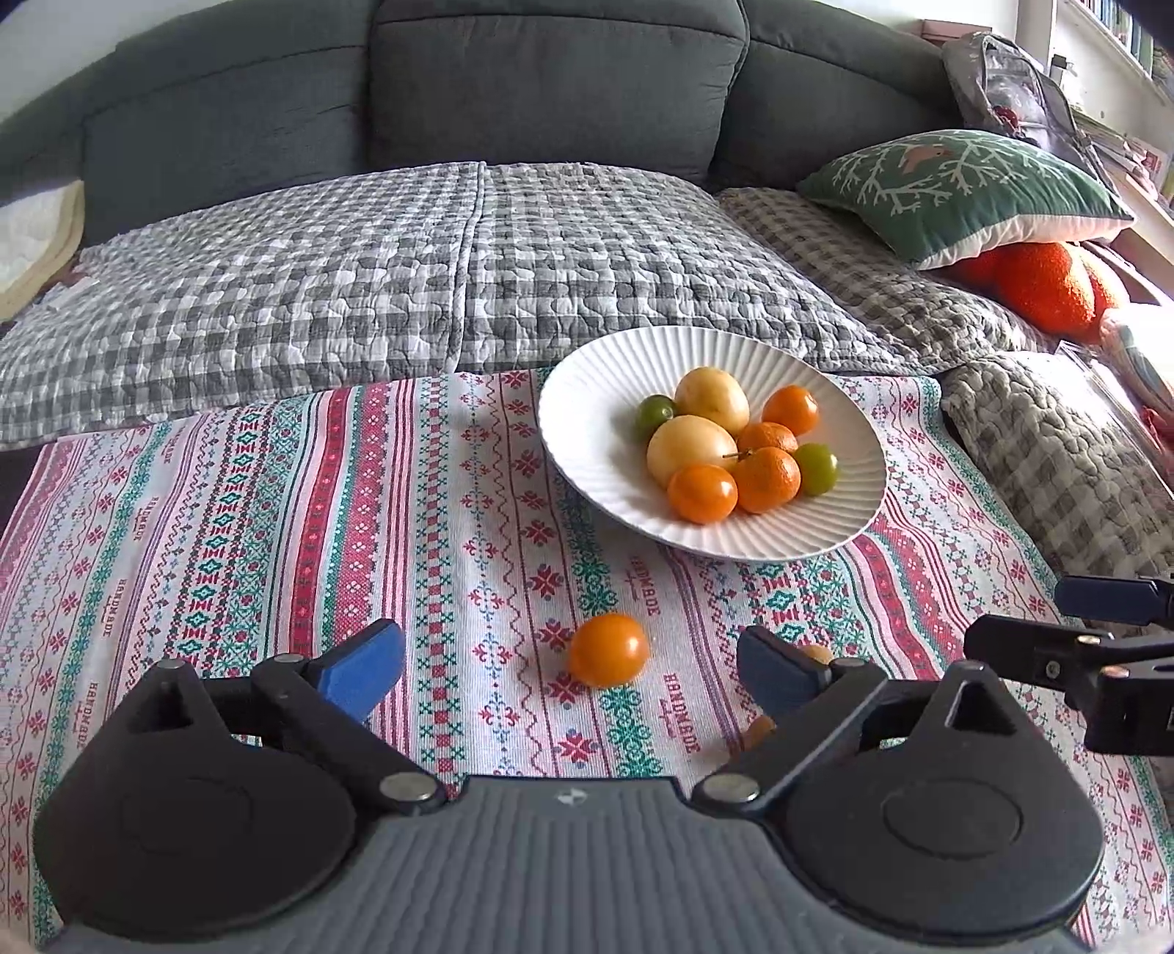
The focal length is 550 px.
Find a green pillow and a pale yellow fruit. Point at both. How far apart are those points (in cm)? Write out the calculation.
Green pillow: at (947, 197), depth ≈ 40.4 cm
Pale yellow fruit: at (682, 442), depth ≈ 28.6 cm
Gap across the image ≈ 44.2 cm
Depth gap = 40.4 - 28.6 = 11.8 cm
Straight-line distance = sqrt(gap across the image^2 + depth gap^2) = sqrt(44.2^2 + 11.8^2) = 45.7 cm
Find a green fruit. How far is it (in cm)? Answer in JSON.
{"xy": [817, 461], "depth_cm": 27.9}
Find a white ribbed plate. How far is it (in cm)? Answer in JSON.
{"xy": [593, 392], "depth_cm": 33.6}
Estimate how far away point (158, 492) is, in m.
0.295
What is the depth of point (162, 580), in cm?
24.8
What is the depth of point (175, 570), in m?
0.254
